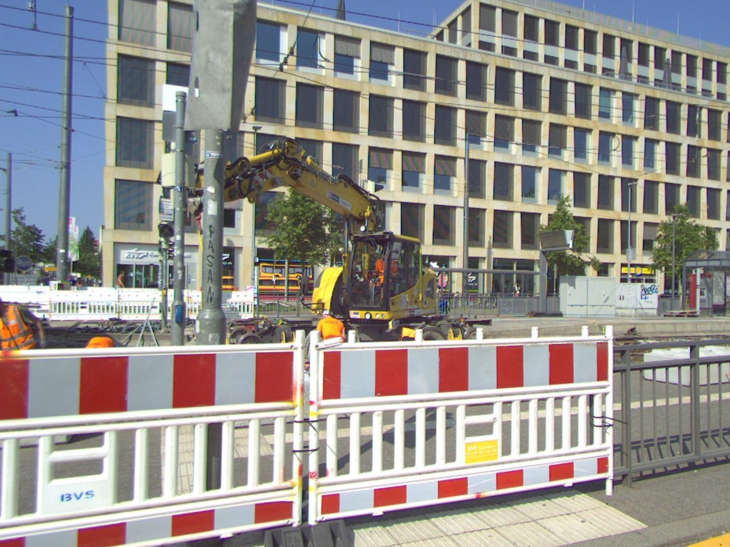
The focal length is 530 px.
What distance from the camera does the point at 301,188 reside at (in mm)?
11026

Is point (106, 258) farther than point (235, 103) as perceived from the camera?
Yes

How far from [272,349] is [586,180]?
41763 mm

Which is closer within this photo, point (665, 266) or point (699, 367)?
point (699, 367)

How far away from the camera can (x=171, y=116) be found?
2.58m

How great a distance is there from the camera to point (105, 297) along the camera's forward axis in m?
17.3

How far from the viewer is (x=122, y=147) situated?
108 feet

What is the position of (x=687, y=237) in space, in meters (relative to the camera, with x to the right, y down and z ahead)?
(25.06, -2.72, 40.91)

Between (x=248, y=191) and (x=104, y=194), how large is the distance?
26.9m

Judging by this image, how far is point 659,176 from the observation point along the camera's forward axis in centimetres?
4918

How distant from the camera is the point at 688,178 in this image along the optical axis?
1993 inches

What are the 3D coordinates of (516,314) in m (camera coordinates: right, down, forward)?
(6.24, 1.60, 21.78)

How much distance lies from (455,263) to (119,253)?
23704 millimetres

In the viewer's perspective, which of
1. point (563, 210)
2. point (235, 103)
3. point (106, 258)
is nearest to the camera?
point (235, 103)

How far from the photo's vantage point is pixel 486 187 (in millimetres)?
42255

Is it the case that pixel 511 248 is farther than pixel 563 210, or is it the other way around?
pixel 511 248

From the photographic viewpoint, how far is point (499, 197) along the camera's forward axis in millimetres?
42834

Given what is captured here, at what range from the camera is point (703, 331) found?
1954cm

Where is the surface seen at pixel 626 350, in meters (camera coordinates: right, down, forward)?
(7.55, 2.13, 15.23)

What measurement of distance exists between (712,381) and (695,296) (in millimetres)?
20159

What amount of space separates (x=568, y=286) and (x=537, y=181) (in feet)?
77.8

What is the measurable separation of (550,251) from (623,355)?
80.1ft

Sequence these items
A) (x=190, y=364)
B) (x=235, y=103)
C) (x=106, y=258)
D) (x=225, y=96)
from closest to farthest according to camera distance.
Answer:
(x=225, y=96) → (x=235, y=103) → (x=190, y=364) → (x=106, y=258)
